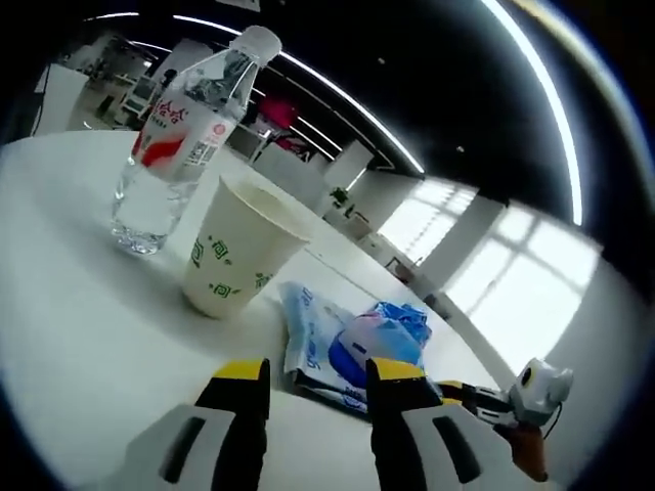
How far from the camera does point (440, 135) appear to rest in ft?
9.338

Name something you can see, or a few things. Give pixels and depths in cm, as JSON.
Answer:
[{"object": "paper cup", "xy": [234, 246], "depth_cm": 10.8}]

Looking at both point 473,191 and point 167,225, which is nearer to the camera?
point 167,225

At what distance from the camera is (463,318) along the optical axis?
218.8 centimetres

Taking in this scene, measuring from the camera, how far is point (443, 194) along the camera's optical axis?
358.1cm

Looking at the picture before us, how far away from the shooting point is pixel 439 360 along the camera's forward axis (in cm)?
43.8

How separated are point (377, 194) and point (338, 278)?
527.3 cm

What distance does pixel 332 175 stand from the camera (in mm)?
5204

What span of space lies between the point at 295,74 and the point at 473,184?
13.097 ft

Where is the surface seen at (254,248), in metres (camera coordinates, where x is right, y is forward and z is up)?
(-0.037, 0.110, 0.005)

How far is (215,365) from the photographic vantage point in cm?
10.9

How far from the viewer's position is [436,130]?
2803mm

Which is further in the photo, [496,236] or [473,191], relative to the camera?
[473,191]

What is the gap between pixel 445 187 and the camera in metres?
3.642

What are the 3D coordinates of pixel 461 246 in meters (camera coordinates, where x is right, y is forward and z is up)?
(2.048, 2.779, 0.182)

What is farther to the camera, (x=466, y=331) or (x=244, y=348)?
(x=466, y=331)

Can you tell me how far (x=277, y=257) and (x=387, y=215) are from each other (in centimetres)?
480.6

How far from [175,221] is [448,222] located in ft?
12.535
